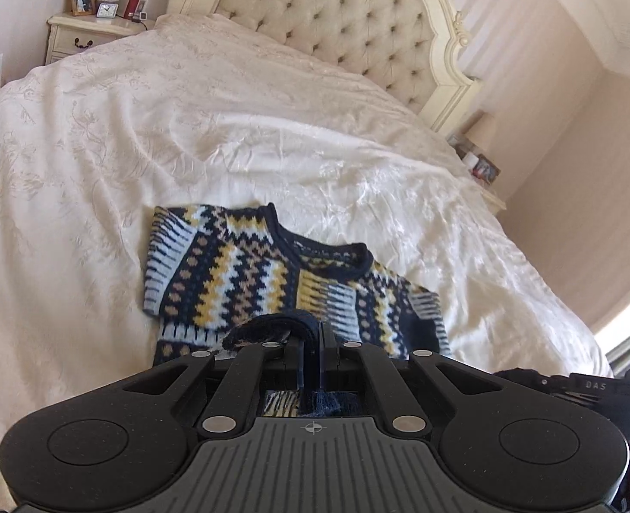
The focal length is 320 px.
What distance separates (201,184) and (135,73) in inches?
17.49

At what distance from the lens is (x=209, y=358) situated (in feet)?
0.296

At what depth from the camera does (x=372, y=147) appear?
38.97 inches

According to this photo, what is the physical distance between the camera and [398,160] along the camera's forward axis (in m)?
1.045

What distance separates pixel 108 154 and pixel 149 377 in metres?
0.462

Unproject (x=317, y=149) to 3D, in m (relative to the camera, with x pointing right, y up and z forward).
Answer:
(0.006, 0.269, 0.779)

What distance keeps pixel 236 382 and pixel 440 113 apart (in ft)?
6.994

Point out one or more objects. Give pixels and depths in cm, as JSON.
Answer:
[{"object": "nightstand", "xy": [96, 28], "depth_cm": 95.6}, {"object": "cream bedspread", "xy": [79, 175], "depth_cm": 33.5}, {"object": "patterned sweater", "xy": [247, 278], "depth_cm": 38.0}, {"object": "tufted headboard", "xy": [338, 23], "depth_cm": 138.0}]

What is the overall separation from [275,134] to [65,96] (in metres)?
0.479

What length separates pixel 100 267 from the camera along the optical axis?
28.6 cm

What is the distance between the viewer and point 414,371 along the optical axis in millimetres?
87

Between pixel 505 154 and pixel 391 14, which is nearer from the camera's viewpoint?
pixel 391 14

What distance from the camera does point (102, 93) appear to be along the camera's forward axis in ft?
1.546

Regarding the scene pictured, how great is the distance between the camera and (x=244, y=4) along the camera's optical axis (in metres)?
1.261

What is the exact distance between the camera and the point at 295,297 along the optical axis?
0.399 m

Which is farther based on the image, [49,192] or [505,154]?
[505,154]

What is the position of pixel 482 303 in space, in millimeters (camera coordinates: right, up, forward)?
(365, -103, 631)

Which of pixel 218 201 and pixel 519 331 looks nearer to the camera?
pixel 218 201
